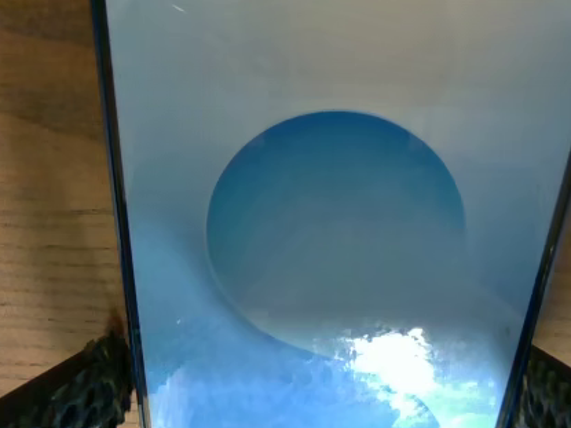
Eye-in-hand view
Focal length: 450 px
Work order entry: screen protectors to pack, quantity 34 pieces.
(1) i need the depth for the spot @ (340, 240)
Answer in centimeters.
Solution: 7.6 cm
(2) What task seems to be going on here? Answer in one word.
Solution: Grasping
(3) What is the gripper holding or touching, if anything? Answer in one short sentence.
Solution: It appears to be gripping a shiny rectangular object with a pale blue face and dark edges.
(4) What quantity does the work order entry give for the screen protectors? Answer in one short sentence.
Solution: The work order lists 34 pieces.
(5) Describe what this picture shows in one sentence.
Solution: A glossy, flat-faced rectangular object with dark edges and a blue circle on its pale blue face sits over a wooden surface between two dark, textured gripper fingers, with bright glare near the bottom.
